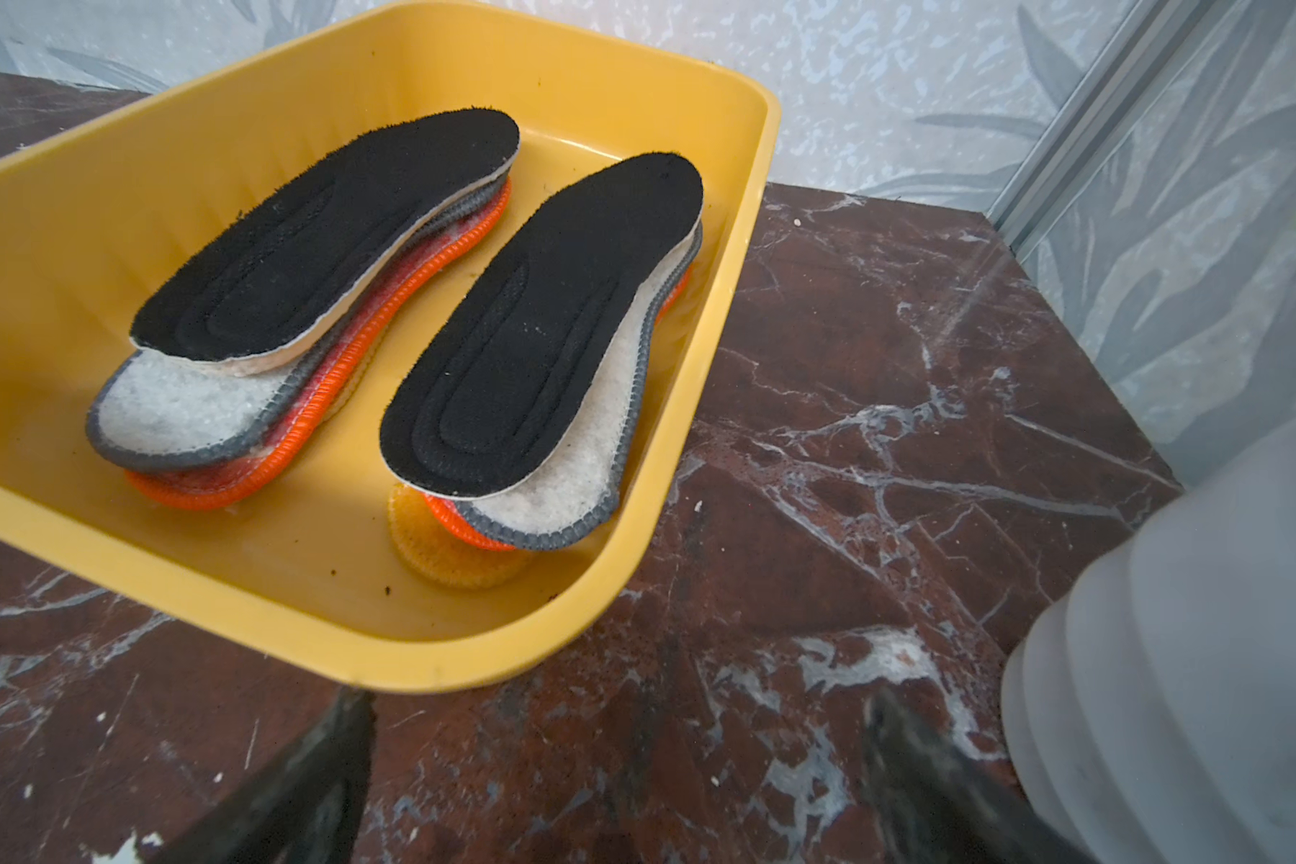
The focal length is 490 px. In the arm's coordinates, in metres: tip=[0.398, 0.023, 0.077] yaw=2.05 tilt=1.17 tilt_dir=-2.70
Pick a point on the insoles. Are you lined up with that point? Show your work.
Insoles: at (329, 231)
Going straight down, the gripper lands at: (593, 769)
Gap right in the picture ≈ -0.128 m
Gap up in the picture ≈ 0.180 m
Picture right, in the arm's axes = (cos(yaw), sin(yaw)) = (cos(2.05), sin(2.05)) = (-0.461, 0.887)
Picture up, in the arm's axes = (-sin(yaw), cos(yaw)) = (-0.887, -0.461)
Move = gap right × picture right + gap up × picture up = -0.128 × (-0.461, 0.887) + 0.180 × (-0.887, -0.461) = (-0.101, -0.197) m
New position = tip + move = (0.398, 0.023) + (-0.101, -0.197) = (0.297, -0.174) m
Distance to move = √((-0.101)² + (-0.197)²) = 0.221 m
Lined up (within 0.02 m)? 0.221 ≥ 0.02, so no
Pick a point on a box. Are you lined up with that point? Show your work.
Box: at (425, 658)
Going straight down, the gripper lands at: (593, 769)
Gap right in the picture ≈ -0.037 m
Gap up in the picture ≈ 0.007 m
Picture right, in the arm's axes = (cos(yaw), sin(yaw)) = (cos(2.05), sin(2.05)) = (-0.461, 0.887)
Picture up, in the arm's axes = (-sin(yaw), cos(yaw)) = (-0.887, -0.461)
Move = gap right × picture right + gap up × picture up = -0.037 × (-0.461, 0.887) + 0.007 × (-0.887, -0.461) = (0.011, -0.036) m
New position = tip + move = (0.398, 0.023) + (0.011, -0.036) = (0.409, -0.013) m
Distance to move = √(0.011² + (-0.036)²) = 0.038 m
Lined up (within 0.02 m)? 0.038 ≥ 0.02, so no
